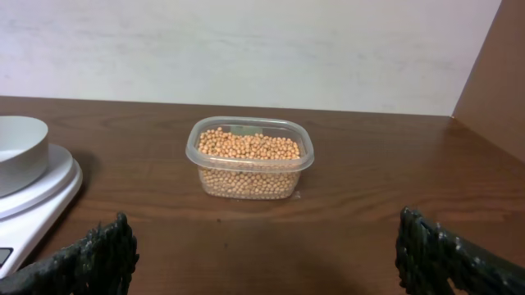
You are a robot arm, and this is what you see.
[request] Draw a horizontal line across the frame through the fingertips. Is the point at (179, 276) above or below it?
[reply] below
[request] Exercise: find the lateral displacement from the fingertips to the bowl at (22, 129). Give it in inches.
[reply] left by 11.4 inches
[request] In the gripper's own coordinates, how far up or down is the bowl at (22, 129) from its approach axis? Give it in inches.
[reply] down by 1.7 inches
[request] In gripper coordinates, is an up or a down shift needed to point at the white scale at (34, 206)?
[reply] down
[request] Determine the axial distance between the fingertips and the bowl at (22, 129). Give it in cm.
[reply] 22.5 centimetres
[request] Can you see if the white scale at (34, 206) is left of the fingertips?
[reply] yes
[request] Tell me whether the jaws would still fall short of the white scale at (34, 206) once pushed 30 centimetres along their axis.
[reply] no
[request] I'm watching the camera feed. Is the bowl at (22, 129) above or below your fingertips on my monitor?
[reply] above
